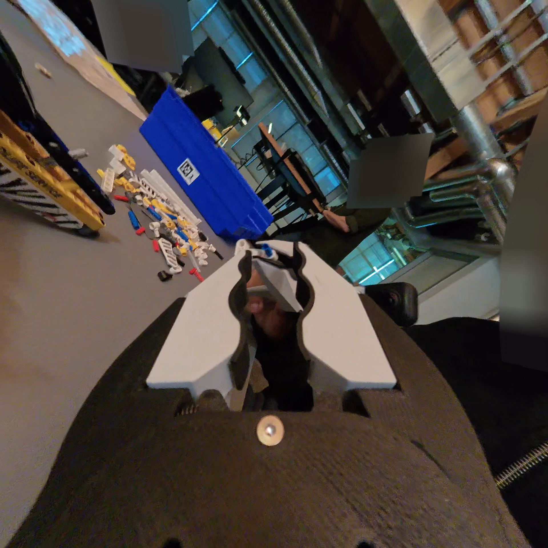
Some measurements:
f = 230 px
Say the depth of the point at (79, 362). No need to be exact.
Maybe 12 centimetres.

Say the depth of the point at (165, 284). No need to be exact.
Maybe 22 centimetres.

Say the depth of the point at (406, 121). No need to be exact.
Maybe 349 centimetres.

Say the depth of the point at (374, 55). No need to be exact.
Maybe 324 centimetres.

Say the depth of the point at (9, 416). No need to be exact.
Maybe 9 centimetres.

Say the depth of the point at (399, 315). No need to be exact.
Maybe 23 centimetres.

